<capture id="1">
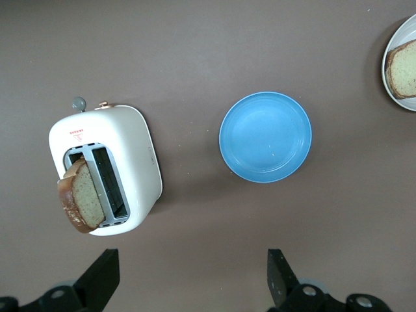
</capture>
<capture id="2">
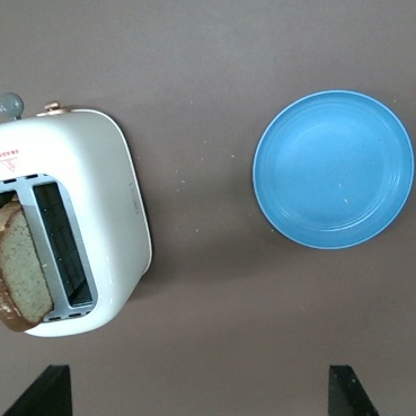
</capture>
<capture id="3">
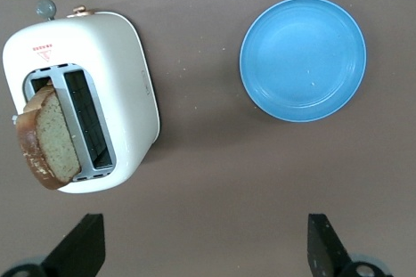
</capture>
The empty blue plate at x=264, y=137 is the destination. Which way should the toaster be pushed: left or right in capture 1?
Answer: right
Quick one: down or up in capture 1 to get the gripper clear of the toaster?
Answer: down
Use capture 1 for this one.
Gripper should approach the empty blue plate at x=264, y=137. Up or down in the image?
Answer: up
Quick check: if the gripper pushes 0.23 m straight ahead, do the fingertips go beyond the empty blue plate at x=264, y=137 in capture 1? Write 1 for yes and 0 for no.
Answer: 0
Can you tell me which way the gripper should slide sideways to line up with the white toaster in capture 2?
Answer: left
